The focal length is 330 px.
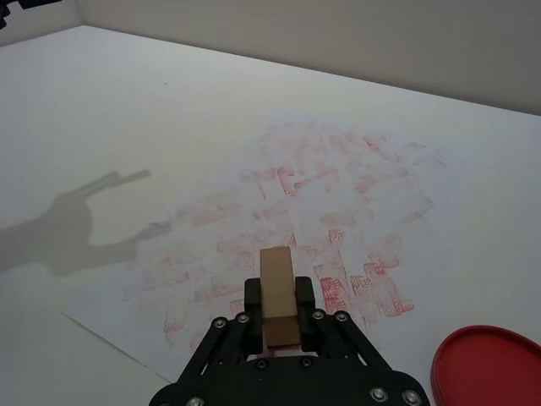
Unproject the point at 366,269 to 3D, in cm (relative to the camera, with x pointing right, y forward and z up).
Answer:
(6.5, 22.2, -4.4)

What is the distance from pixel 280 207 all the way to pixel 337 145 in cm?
10.4

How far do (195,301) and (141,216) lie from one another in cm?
9.8

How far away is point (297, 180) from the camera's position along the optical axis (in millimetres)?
294

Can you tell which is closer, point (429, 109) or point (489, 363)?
point (489, 363)

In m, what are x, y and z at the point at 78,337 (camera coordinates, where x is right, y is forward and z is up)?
(-0.112, 0.194, -0.079)

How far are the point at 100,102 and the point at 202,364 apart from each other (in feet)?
1.372

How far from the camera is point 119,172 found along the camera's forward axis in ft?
1.040

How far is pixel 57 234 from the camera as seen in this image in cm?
25.8

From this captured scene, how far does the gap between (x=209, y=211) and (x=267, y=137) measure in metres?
0.118

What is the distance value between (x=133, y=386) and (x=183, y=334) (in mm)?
35

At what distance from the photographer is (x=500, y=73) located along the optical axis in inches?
13.71

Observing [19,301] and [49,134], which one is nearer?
[19,301]

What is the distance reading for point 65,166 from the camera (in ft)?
1.083

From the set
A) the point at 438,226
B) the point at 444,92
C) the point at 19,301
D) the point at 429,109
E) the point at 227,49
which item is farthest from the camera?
the point at 227,49

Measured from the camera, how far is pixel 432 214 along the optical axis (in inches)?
10.04

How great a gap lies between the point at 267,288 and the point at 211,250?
8.0cm

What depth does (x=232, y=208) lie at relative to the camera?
27.2 cm

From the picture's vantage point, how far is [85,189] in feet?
0.981

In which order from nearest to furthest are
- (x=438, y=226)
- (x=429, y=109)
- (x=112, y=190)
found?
(x=438, y=226)
(x=112, y=190)
(x=429, y=109)

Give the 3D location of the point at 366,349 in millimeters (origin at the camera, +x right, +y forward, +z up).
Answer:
(37, 128, -57)

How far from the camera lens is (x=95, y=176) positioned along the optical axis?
314 mm

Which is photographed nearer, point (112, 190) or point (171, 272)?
point (171, 272)
